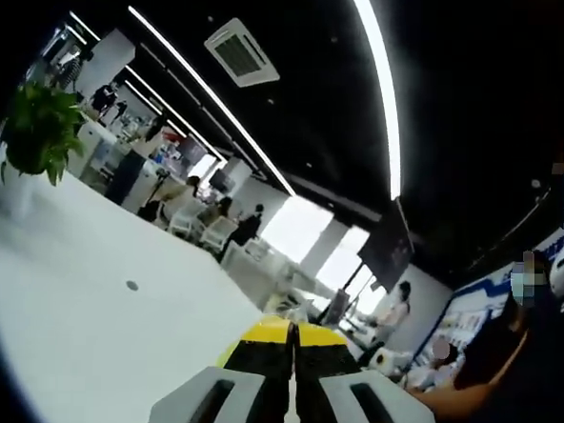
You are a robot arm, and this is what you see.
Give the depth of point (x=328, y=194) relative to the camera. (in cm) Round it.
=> 459
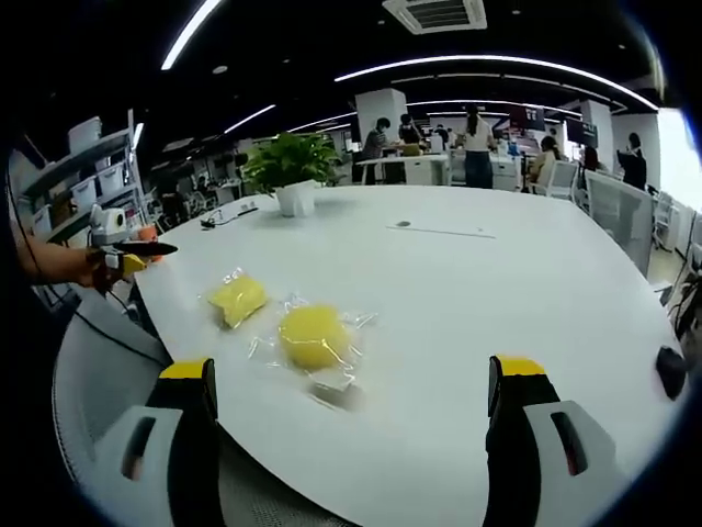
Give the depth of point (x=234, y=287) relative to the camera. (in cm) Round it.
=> 36
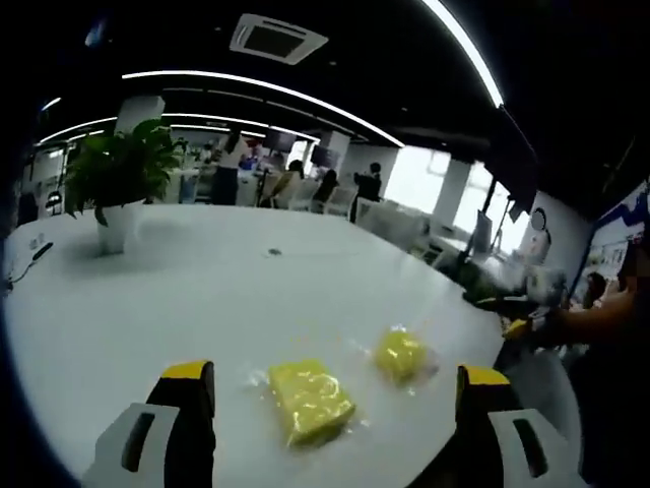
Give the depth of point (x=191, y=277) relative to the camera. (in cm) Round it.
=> 37
